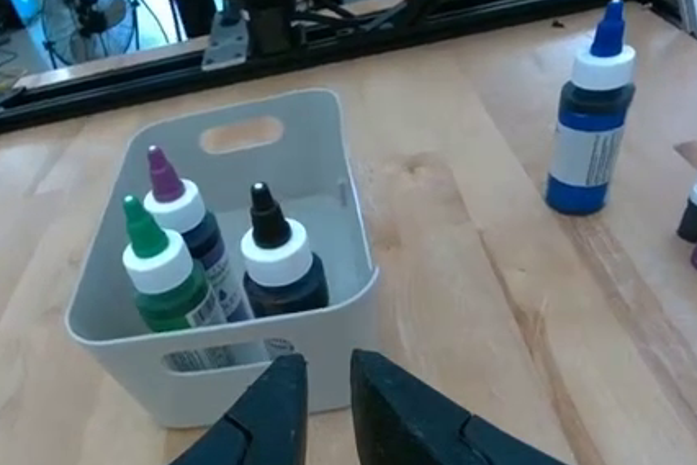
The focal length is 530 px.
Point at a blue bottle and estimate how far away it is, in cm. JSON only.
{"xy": [599, 89], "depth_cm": 26.9}
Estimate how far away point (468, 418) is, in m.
0.07
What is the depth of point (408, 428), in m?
0.07
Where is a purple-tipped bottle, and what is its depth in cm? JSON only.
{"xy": [174, 202], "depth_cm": 24.0}
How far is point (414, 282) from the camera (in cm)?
31.2
